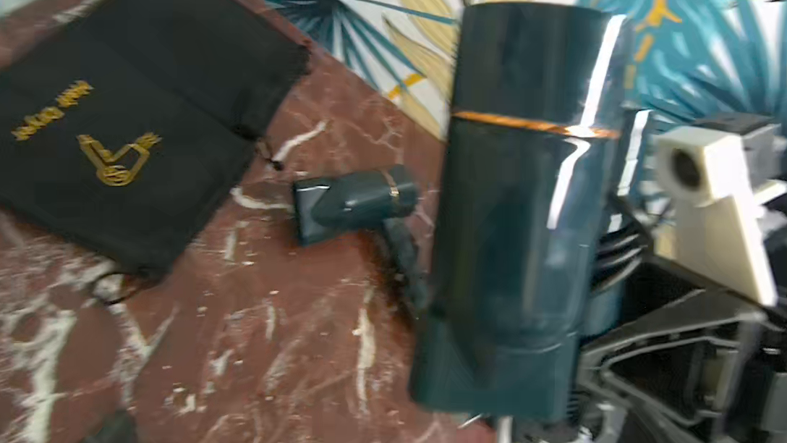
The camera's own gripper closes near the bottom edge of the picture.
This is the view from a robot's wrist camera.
How much distance separates the camera from the dark teal hair dryer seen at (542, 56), in m?
Answer:
0.167 m
For the dark teal hair dryer, what's the left/right correction for the gripper, in m?
Answer:
0.056 m right
Q: Based on the wrist camera image, which vertical direction must the end effector shift to point directly at the dark teal hair dryer?
Answer:
up
